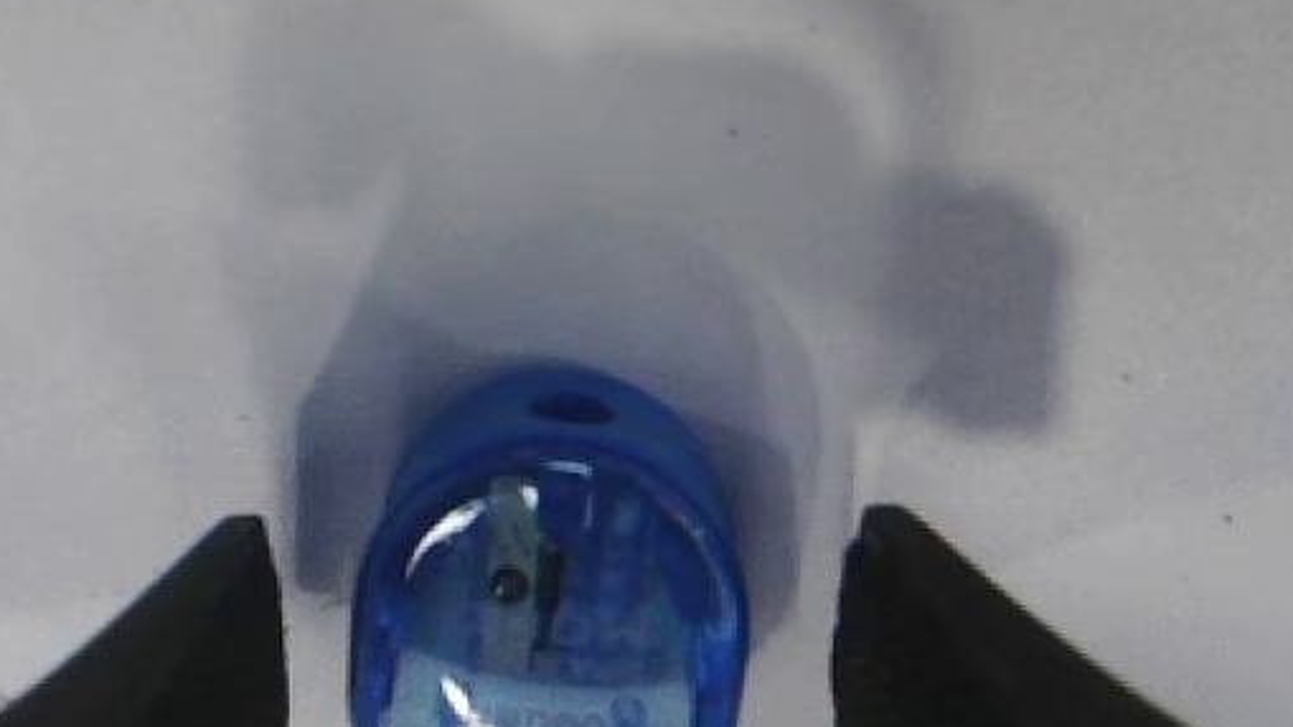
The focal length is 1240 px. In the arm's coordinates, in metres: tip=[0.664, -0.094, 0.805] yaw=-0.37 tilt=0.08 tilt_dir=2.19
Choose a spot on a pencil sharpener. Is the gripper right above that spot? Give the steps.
Pencil sharpener: at (549, 588)
Going straight down, the gripper lands at: (551, 545)
Gap right in the picture ≈ 0.001 m
Gap up in the picture ≈ 0.001 m
Picture right, in the arm's axes = (cos(yaw), sin(yaw)) = (cos(-0.37), sin(-0.37)) = (0.932, -0.362)
Picture up, in the arm's axes = (-sin(yaw), cos(yaw)) = (0.362, 0.932)
Move = gap right · picture right + gap up · picture up = 0.001 · (0.932, -0.362) + 0.001 · (0.362, 0.932) = (0.001, 0.001) m
Target = tip + move = (0.664, -0.094) + (0.001, 0.001) = (0.665, -0.093) m
Length of the move = √(0.001² + 0.001²) = 0.001 m
Lined up (within 0.02 m)? 0.001 < 0.02, so yes
